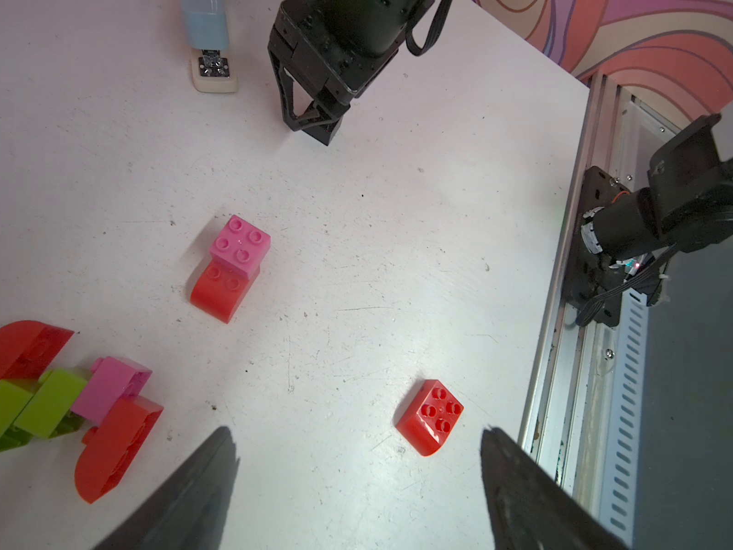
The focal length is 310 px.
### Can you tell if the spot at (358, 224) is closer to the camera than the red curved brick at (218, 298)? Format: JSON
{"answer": false}

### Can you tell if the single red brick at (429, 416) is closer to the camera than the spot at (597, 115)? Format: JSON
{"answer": true}

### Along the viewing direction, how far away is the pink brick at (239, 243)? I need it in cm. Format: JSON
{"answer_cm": 21.7}

